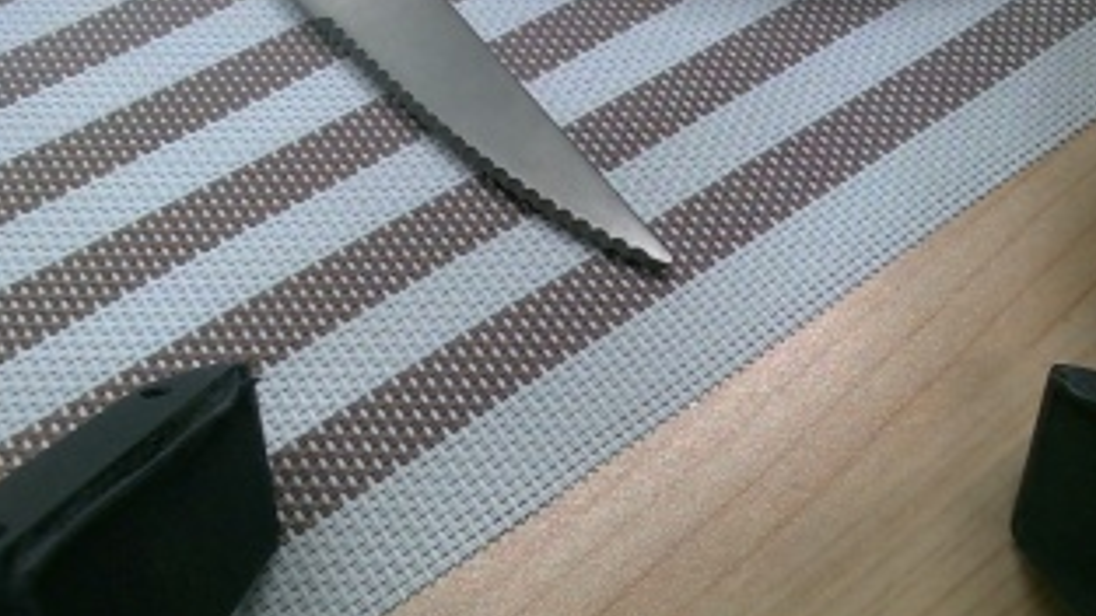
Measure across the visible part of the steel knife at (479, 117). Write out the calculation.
Actual size ≈ 1.6 cm
Opposite edges: (450, 150), (514, 80)
Size in pixels = √((514 - 450)² + (150 - 80)²) = 95 px
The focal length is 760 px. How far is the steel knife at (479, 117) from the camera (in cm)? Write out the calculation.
Depth = focal length · actual size / size in pixels = 760 · 1.6 / 95 = 12.8 cm
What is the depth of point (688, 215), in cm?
11.3
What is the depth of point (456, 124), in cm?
11.7
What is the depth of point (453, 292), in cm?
10.8
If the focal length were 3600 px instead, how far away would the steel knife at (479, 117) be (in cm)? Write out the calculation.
Depth = focal length · actual size / size in pixels = 3600 · 1.6 / 95 = 60.6 cm
